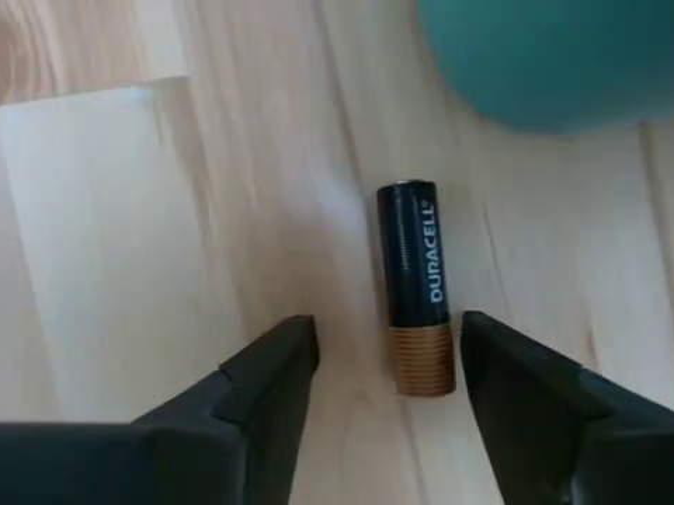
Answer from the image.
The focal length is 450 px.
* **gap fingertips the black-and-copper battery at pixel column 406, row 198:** 0.034 m.
